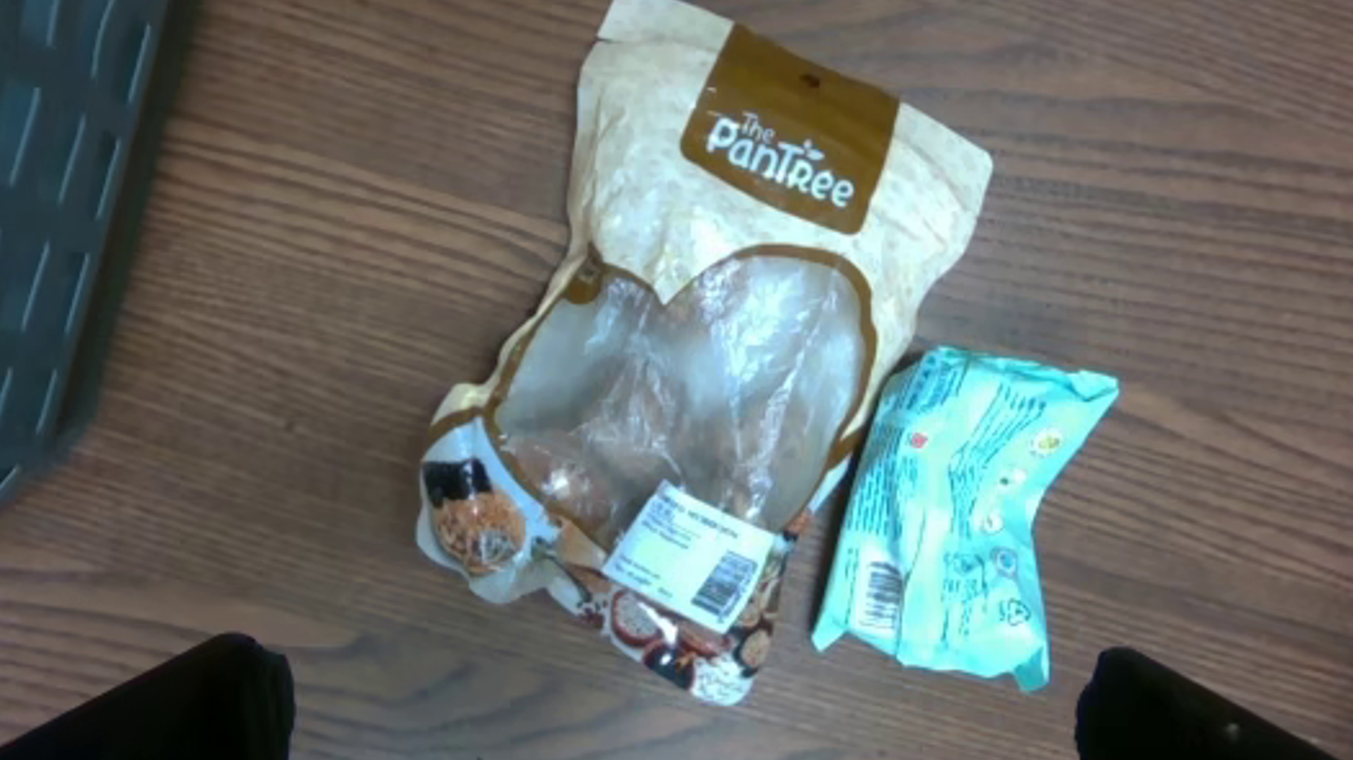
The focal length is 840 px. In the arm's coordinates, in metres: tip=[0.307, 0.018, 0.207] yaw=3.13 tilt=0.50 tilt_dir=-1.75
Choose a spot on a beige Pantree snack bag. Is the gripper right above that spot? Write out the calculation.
Beige Pantree snack bag: at (632, 465)
Spot straight below the gripper: (622, 510)
Offset right in the image ~ 0.004 m
Offset up in the image ~ 0.015 m
Image right, in the arm's axes = (cos(yaw), sin(yaw)) = (cos(3.13), sin(3.13)) = (-1.000, 0.012)
Image up, in the arm's axes = (-sin(yaw), cos(yaw)) = (-0.012, -1.000)
Move = offset right * image right + offset up * image up = 0.004 * (-1.000, 0.012) + 0.015 * (-0.012, -1.000) = (-0.004, -0.015) m
Goal = tip + move = (0.307, 0.018) + (-0.004, -0.015) = (0.303, 0.003) m
Length of the move = sqrt((-0.004)**2 + (-0.015)**2) = 0.016 m
Lined up (within 0.02 m)? 0.016 < 0.02, so yes
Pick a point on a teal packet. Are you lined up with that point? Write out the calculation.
Teal packet: at (988, 421)
Spot straight below the gripper: (622, 510)
Offset right in the image ~ 0.125 m
Offset up in the image ~ 0.030 m
Image right, in the arm's axes = (cos(yaw), sin(yaw)) = (cos(3.13), sin(3.13)) = (-1.000, 0.012)
Image up, in the arm's axes = (-sin(yaw), cos(yaw)) = (-0.012, -1.000)
Move = offset right * image right + offset up * image up = 0.125 * (-1.000, 0.012) + 0.030 * (-0.012, -1.000) = (-0.125, -0.028) m
Goal = tip + move = (0.307, 0.018) + (-0.125, -0.028) = (0.182, -0.010) m
Length of the move = sqrt((-0.125)**2 + (-0.028)**2) = 0.128 m
Lined up (within 0.02 m)? 0.128 >= 0.02, so no
